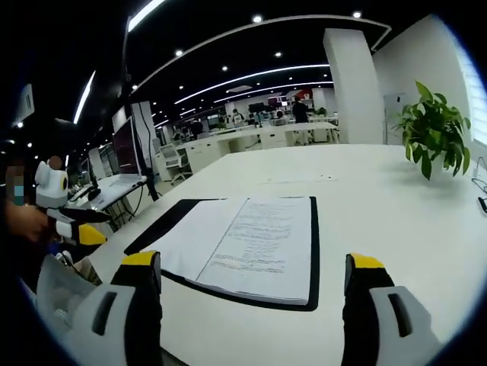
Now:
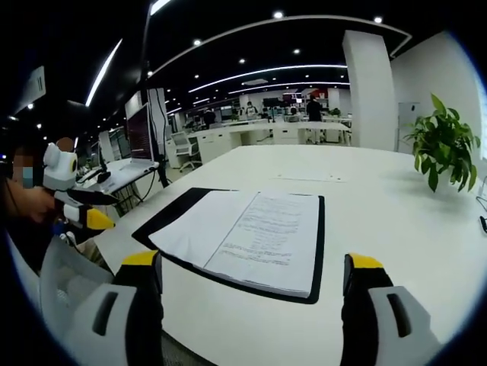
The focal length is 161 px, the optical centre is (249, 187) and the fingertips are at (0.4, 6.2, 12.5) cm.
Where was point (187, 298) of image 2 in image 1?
[182, 312]
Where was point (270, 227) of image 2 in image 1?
[261, 234]
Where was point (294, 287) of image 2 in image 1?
[291, 295]
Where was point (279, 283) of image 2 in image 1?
[274, 292]
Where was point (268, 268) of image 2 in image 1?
[261, 276]
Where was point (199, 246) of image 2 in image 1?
[191, 259]
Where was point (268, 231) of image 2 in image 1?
[259, 238]
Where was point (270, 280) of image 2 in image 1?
[265, 289]
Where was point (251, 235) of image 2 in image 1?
[242, 244]
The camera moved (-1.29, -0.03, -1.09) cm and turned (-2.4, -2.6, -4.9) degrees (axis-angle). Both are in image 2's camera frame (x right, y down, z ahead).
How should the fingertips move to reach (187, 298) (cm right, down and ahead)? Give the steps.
Match in image 1: (182, 312)
Lens distortion: too large to triangulate
Depth ≈ 20.4 cm
Right of the camera ≈ -10.3 cm
Down from the camera ≈ 18.3 cm
From the fingertips = (right, down, depth) - fingertips = (-10.3, 18.3, 20.4) - (0.4, 6.2, 12.5) = (-10.7, 12.1, 7.9) cm
Would closing now pinch that exact spot? no
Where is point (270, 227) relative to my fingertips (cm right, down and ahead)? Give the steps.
Match in image 1: (261, 234)
Lens distortion: small
With the camera's turn undone = (261, 234) rotated by (2.4, 2.6, 4.9) degrees = (264, 228)
Disparity in x = 264 - 270 = -6 px, too small to triangulate
Depth ≈ 33.6 cm
Right of the camera ≈ 4.4 cm
Down from the camera ≈ 8.7 cm
From the fingertips = (right, down, depth) - fingertips = (4.4, 8.7, 33.6) - (0.4, 6.2, 12.5) = (4.0, 2.5, 21.1) cm
Would closing now pinch that exact spot? no
